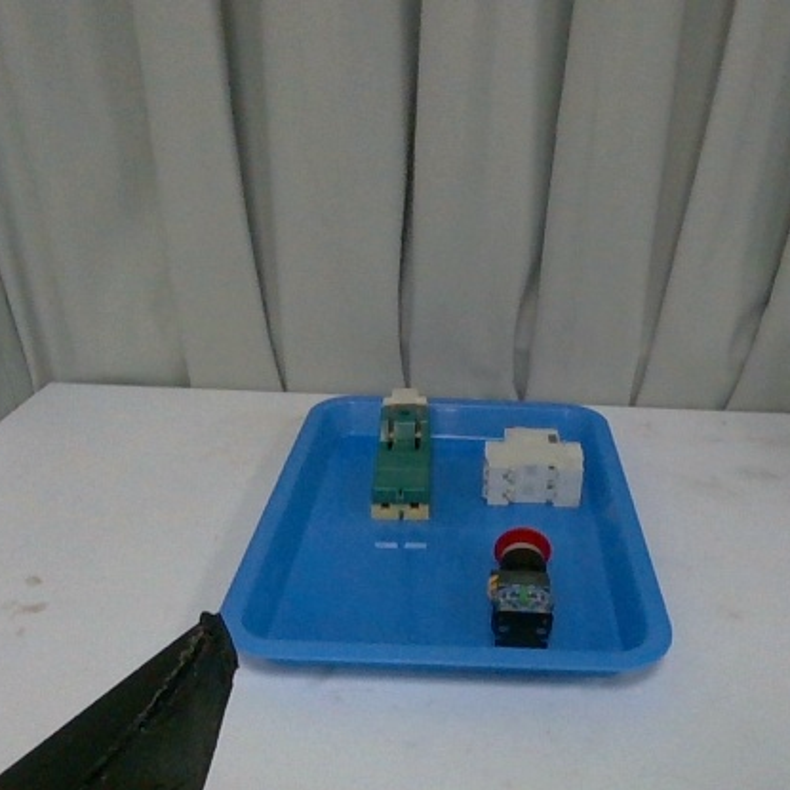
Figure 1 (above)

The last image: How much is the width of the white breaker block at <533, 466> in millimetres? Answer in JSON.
{"result_mm": 77}

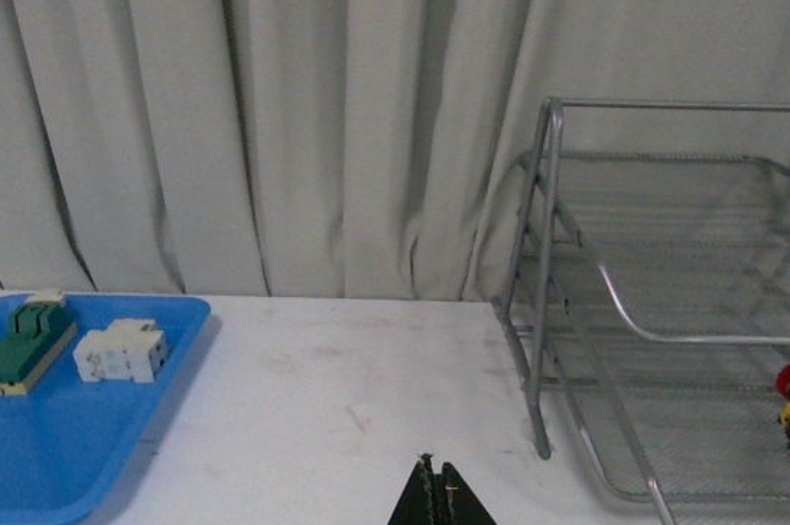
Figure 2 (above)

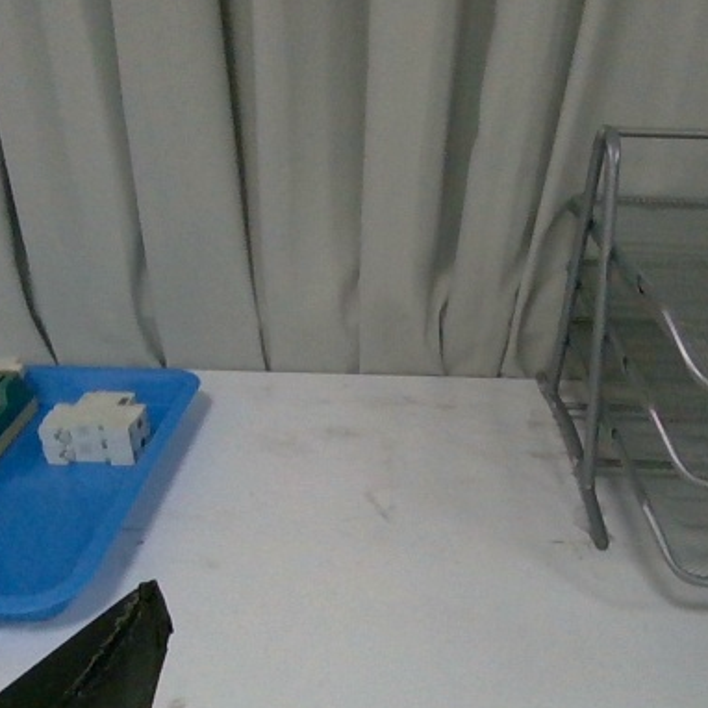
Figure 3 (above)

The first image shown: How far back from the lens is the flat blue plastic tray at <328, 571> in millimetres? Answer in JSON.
{"result_mm": 530}

